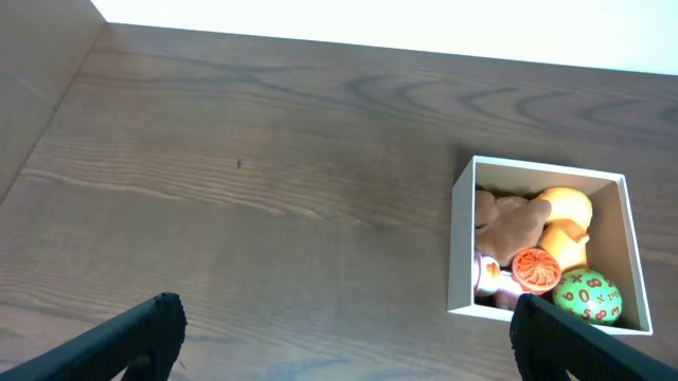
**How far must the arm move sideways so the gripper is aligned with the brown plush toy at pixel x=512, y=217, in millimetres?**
Right by 211 mm

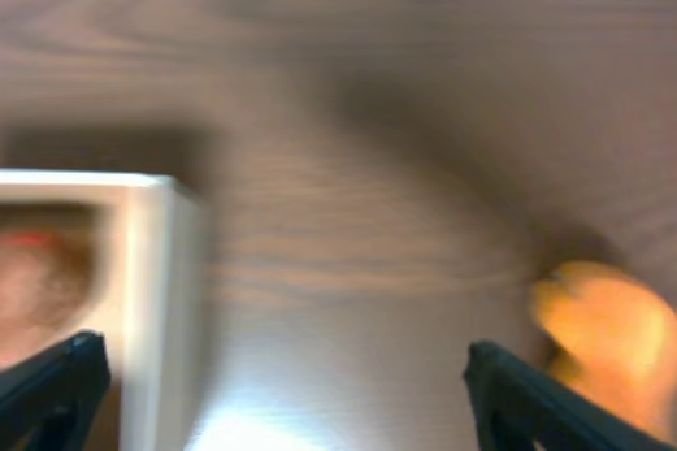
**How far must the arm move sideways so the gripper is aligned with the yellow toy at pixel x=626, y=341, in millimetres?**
Right by 203 mm

